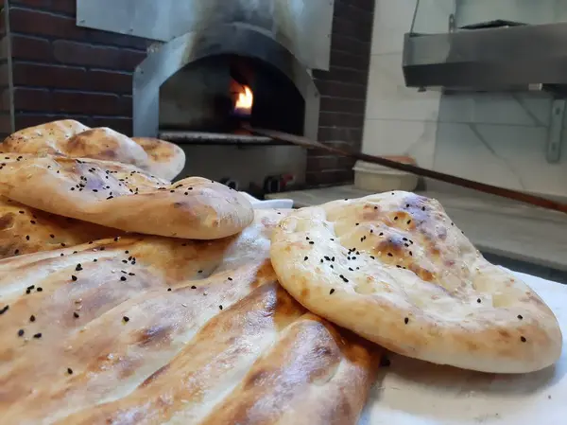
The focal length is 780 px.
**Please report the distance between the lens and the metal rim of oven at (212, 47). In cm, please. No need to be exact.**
Close to 314cm.

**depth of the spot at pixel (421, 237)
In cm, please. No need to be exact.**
The depth is 181cm.

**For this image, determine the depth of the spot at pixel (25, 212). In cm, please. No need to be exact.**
It's roughly 183cm from the lens.

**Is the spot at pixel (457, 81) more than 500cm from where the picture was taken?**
no

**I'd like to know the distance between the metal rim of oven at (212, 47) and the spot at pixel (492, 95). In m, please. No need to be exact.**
Roughly 1.33m.

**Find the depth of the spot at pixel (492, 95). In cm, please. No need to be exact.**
Maybe 358cm.

